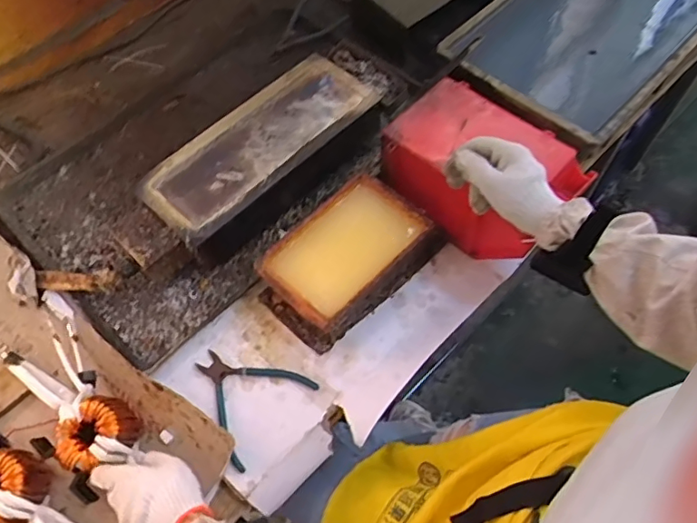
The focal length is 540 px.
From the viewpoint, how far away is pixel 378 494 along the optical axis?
24.89 inches

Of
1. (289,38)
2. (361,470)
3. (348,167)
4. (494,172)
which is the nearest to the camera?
(494,172)

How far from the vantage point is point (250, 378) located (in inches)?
25.93

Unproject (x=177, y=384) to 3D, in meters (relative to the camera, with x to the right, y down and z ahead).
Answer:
(-0.209, 0.150, 0.654)

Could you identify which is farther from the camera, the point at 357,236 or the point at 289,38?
the point at 289,38

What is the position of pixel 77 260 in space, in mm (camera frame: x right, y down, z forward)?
(-383, -2, 758)

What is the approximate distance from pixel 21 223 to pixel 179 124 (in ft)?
0.910

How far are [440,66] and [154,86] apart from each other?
1.607ft

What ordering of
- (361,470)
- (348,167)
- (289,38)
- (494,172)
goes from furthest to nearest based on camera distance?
1. (289,38)
2. (348,167)
3. (361,470)
4. (494,172)

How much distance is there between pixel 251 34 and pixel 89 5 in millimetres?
347

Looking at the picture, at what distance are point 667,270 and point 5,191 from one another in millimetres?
862

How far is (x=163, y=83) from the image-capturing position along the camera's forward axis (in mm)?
919

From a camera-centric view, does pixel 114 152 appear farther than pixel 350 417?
Yes

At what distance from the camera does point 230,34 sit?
0.923 metres

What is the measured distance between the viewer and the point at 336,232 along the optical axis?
0.682 m

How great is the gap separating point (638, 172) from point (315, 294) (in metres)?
1.669

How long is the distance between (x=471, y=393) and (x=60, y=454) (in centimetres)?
114.8

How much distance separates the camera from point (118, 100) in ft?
3.021

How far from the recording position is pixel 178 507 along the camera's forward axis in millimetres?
494

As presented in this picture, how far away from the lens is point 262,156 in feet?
2.389

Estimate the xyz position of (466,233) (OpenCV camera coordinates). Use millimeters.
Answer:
(154, -36, 699)

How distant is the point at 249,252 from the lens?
0.737 meters
